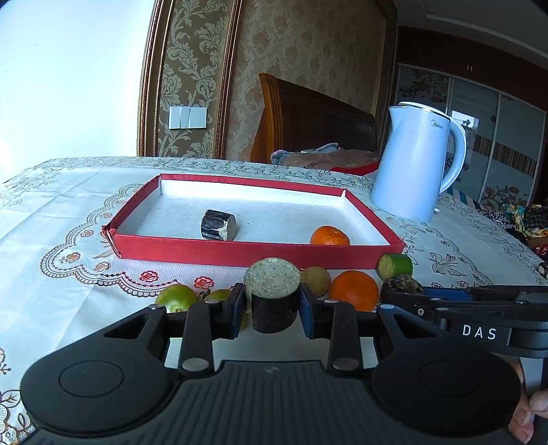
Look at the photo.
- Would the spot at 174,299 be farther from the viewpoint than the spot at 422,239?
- No
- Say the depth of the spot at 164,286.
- Roughly 20.8 centimeters from the viewpoint.
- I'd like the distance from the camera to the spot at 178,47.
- Close to 74.6 centimeters.
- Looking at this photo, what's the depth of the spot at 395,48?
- Around 254.0 centimeters.
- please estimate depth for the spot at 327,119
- Roughly 165.5 centimeters from the viewpoint.
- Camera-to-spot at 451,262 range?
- It's roughly 31.5 centimeters from the lens.
